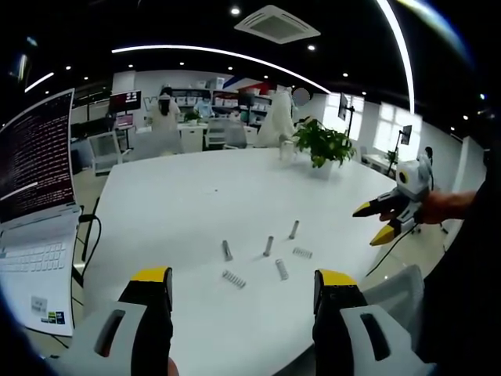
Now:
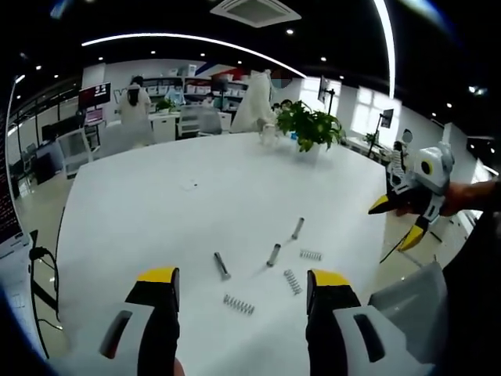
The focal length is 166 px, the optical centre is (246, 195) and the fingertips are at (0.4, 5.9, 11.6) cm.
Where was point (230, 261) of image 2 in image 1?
[234, 248]
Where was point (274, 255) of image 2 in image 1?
[269, 246]
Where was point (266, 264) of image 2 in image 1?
[263, 254]
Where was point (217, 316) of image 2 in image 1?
[216, 288]
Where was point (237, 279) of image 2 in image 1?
[237, 261]
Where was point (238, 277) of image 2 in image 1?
[238, 260]
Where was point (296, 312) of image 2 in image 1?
[281, 292]
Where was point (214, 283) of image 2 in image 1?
[218, 262]
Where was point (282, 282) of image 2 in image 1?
[273, 268]
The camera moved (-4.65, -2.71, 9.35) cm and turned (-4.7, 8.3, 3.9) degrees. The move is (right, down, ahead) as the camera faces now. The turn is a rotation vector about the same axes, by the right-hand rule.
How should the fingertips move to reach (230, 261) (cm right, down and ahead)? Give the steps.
Match in image 1: (234, 248)
Lens distortion: too large to triangulate
Depth ≈ 30.7 cm
Right of the camera ≈ -3.2 cm
Down from the camera ≈ 12.9 cm
Offset = (right, down, depth) - fingertips = (-3.2, 12.9, 30.7) - (0.4, 5.9, 11.6) = (-3.6, 7.0, 19.1) cm
Would the fingertips close on that exact spot? no
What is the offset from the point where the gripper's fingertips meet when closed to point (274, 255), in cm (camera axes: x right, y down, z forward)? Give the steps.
Match in image 1: (269, 246)
Lens distortion: small
Corrected for the turn = (269, 246) rotated by (4.7, -8.3, -3.9) degrees = (247, 230)
Parallax in x = 247 - 274 = -27 px
Pixels from centre = 247 - 246 = 1 px
Depth = (focal length * move right - pixels from centre * move ahead) / parallax = (166 * (-4.65) - 1 * 9.35) / (-27) = (-771.9 - 9.35) / (-27) = -781.25 / (-27) = 28.9 cm
Right of the camera ≈ 5.1 cm
Down from the camera ≈ 11.1 cm
Offset = (right, down, depth) - fingertips = (5.1, 11.1, 28.9) - (0.4, 5.9, 11.6) = (4.7, 5.2, 17.3) cm
Would the fingertips close on that exact spot? no
